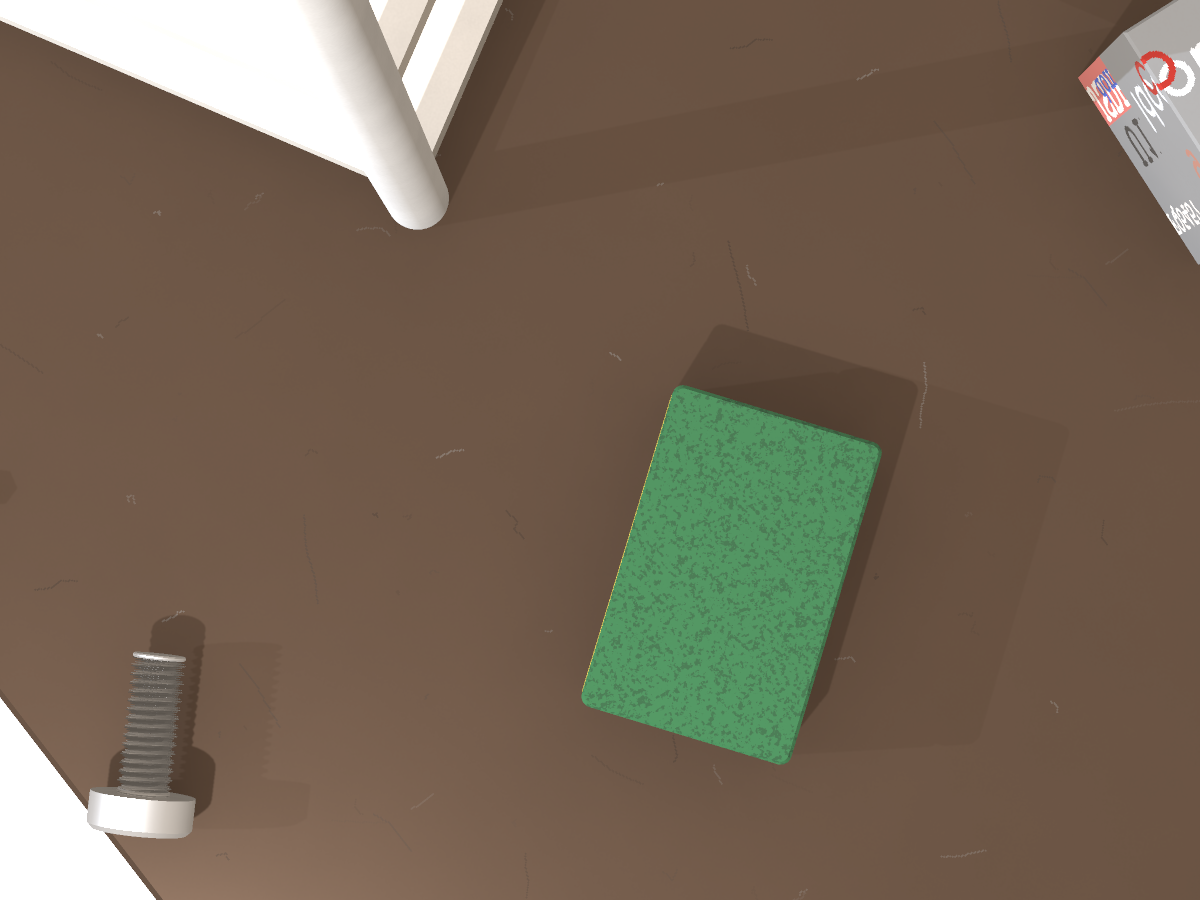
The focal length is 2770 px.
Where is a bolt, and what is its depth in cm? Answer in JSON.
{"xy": [147, 760], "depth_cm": 79.6}
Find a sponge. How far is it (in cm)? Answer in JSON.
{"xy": [731, 574], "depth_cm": 78.2}
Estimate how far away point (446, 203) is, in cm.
81.6
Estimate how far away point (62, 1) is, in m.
0.813
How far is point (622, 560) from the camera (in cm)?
78.3
